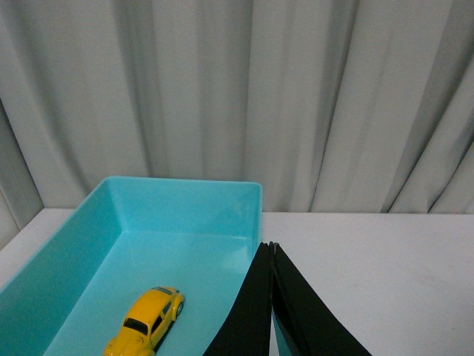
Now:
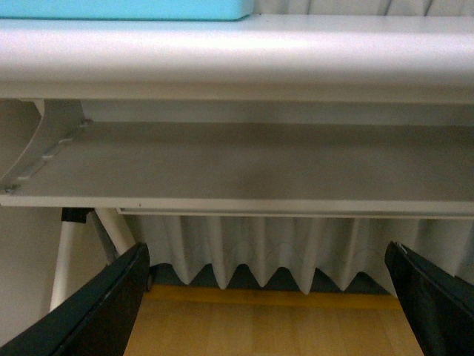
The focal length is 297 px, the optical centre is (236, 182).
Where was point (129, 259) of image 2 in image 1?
on the gripper
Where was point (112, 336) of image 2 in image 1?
on the gripper
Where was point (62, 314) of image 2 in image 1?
on the gripper
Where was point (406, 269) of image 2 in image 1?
on the gripper
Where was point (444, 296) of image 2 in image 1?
on the gripper
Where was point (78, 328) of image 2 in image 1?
on the gripper
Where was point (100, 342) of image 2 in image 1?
on the gripper
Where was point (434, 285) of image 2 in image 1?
on the gripper
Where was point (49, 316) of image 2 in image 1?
on the gripper
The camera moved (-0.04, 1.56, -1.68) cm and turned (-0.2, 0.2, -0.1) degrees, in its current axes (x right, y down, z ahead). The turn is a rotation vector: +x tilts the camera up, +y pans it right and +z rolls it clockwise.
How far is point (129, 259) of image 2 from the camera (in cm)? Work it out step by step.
Match in image 1: it moves with the camera, so can't triangulate
Depth by eye: about 8.7 cm
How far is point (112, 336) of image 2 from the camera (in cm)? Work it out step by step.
Match in image 1: it moves with the camera, so can't triangulate
Depth by eye: about 7.6 cm
